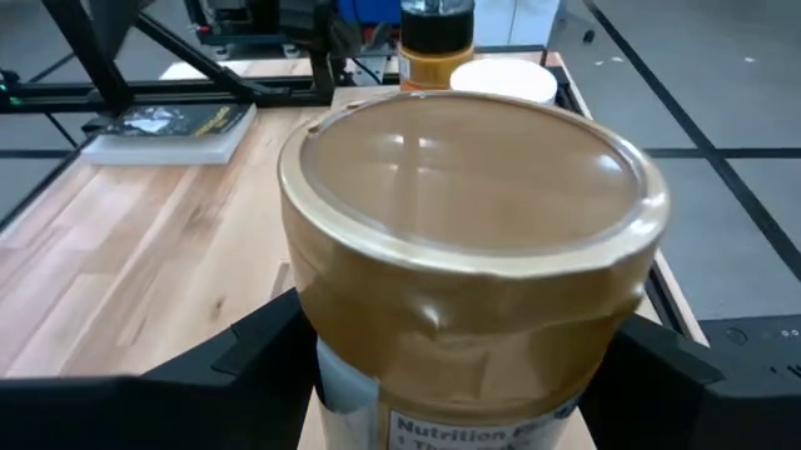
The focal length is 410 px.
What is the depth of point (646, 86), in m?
2.193
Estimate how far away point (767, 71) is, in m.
2.236
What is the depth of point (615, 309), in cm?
6.0
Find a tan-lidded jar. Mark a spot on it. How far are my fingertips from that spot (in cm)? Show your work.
Where the fingertips would meet: pixel (442, 298), depth ≈ 10.9 cm
Tan-lidded jar: pixel (469, 270), depth ≈ 5.0 cm
Ahead = object depth - fingertip depth = 5.0 - 10.9 = -5.9 cm
Right of the fingertips ≈ -0.2 cm
Down from the fingertips ≈ -1.3 cm
Total distance = √(ahead² + right² + down²) = √((-5.9)² + (-0.2)² + (-1.3)²) = 6.0 cm
